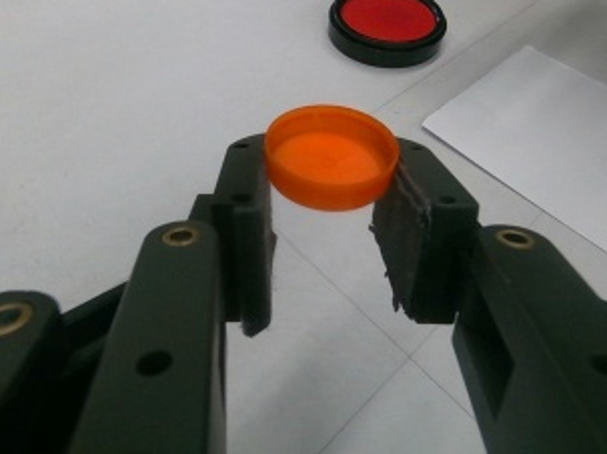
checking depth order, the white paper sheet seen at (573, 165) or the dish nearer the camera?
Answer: the white paper sheet
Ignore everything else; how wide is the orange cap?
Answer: around 32 millimetres
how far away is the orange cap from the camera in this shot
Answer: around 108 millimetres
